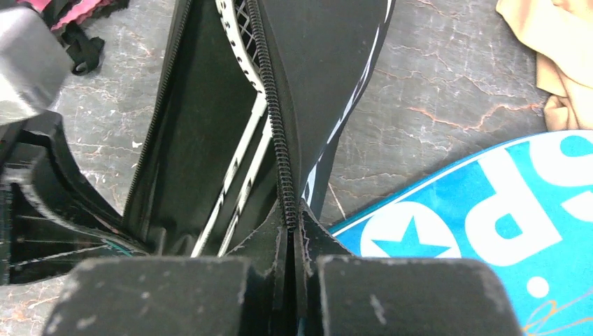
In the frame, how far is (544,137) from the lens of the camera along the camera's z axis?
0.287 m

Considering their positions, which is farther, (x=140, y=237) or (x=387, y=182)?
(x=387, y=182)

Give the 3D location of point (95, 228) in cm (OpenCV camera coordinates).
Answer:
(-12.1, 3.6, 18.2)

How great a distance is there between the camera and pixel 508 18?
1.061ft

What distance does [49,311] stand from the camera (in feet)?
1.037

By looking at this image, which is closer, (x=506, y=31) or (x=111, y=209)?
(x=111, y=209)

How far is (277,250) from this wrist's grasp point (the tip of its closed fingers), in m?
0.068

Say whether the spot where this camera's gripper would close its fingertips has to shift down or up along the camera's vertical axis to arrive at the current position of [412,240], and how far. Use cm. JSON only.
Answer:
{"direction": "down", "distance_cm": 5.3}

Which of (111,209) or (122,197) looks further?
(122,197)

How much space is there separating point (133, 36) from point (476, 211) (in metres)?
0.409

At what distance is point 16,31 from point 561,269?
41.1cm

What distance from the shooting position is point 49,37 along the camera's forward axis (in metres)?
0.119

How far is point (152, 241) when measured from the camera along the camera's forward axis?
0.710 ft

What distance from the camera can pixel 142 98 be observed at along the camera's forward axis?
33.2 cm

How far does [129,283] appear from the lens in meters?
0.033

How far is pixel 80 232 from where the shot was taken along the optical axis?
172 millimetres

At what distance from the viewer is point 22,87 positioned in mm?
102

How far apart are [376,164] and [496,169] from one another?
114 millimetres

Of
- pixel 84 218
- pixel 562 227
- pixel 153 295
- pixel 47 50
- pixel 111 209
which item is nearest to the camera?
pixel 153 295

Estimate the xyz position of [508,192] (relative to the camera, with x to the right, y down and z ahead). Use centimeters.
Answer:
(20.6, 2.3, 29.0)

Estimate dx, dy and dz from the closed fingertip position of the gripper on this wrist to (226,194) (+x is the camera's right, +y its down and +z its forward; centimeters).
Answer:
(-5.1, 0.3, 8.3)

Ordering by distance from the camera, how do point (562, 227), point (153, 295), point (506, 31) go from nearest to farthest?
1. point (153, 295)
2. point (562, 227)
3. point (506, 31)

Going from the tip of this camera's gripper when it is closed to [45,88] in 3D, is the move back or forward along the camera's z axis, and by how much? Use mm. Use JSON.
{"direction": "back", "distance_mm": 42}

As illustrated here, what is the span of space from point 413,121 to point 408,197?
0.281 feet

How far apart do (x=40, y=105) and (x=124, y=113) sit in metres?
0.248

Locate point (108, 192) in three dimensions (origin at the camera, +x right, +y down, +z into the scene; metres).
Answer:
(-0.202, 0.025, 0.325)

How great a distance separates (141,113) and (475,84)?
0.368 m
